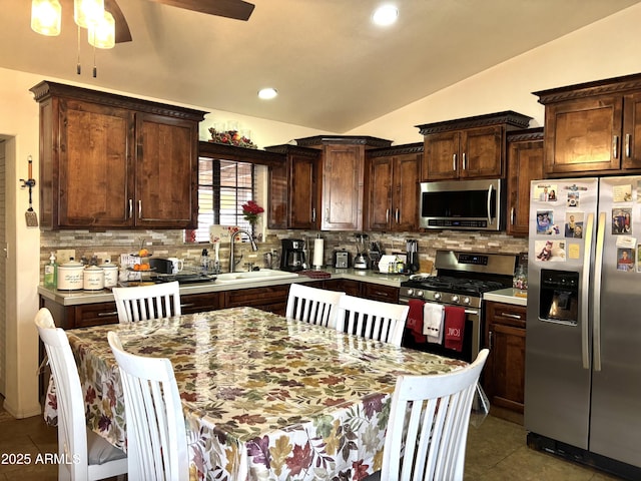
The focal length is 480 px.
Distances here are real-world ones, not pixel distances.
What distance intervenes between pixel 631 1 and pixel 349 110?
2440 millimetres

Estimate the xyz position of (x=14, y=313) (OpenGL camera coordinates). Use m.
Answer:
(-2.21, -0.52, -3.47)

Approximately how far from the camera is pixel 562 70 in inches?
149

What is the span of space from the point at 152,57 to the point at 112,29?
1.48 m

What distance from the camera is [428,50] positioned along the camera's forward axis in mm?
3754

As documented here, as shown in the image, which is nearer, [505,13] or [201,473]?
[201,473]

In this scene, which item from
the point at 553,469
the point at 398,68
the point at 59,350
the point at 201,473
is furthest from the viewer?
the point at 398,68

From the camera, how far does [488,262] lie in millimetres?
4199

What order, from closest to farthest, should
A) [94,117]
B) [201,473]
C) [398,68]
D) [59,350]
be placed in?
[201,473] → [59,350] → [94,117] → [398,68]

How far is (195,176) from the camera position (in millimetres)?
3947

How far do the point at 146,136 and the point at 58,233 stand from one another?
973 millimetres

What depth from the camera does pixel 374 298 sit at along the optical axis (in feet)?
14.6

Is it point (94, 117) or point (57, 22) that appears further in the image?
point (94, 117)

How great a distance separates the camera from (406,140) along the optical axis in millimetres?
4887

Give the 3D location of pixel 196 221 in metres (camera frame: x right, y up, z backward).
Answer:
(-1.02, 0.15, -3.98)

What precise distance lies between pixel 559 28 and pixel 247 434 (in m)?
3.77

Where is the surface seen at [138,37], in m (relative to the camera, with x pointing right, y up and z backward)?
(-1.17, 1.31, -3.11)

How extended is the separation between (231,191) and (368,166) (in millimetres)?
1392

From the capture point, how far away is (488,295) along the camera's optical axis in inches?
140

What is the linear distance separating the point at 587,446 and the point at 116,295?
2.85m

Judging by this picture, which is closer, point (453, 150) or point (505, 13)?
point (505, 13)

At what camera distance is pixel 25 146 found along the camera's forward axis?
3.43m

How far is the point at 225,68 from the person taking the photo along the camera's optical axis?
12.1 feet
